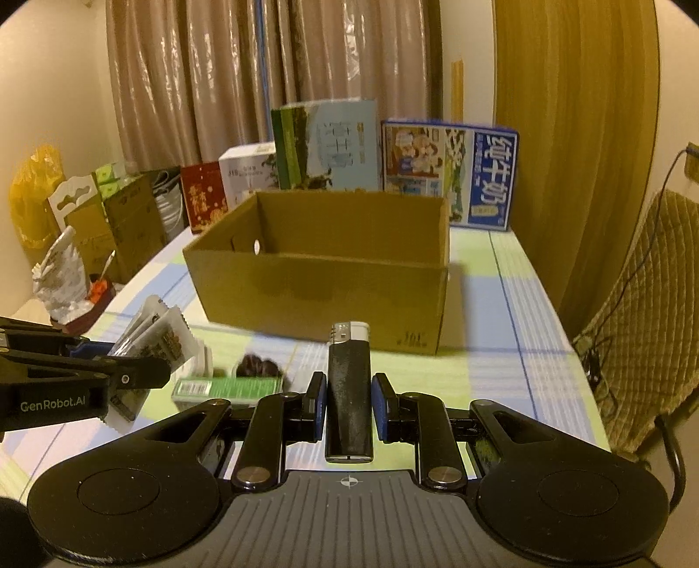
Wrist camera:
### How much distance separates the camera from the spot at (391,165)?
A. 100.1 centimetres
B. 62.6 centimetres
B

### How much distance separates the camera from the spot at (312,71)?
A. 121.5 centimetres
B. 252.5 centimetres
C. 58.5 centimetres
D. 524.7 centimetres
A

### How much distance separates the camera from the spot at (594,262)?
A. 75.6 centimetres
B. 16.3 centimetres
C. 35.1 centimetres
A

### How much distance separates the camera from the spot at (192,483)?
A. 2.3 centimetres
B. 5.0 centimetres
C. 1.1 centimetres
B

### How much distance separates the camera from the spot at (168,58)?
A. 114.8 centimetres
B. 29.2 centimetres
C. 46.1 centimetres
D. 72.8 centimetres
A

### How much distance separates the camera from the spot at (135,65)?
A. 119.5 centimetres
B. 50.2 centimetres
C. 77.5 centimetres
A

